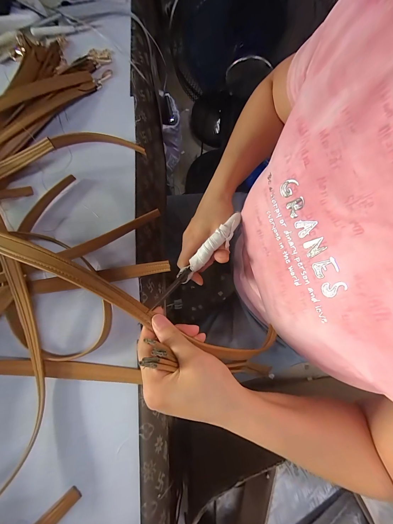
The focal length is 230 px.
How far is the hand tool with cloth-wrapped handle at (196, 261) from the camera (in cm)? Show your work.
Opposite edges: (240, 213), (152, 310)
Actual size ≈ 15.6 cm
Apparent size = √((240 − 152)² + (310 − 213)²) = 131 px
Distance from the camera = focal length × actual size ÷ apparent size = 230 × 15.6 ÷ 131 = 27.4 cm
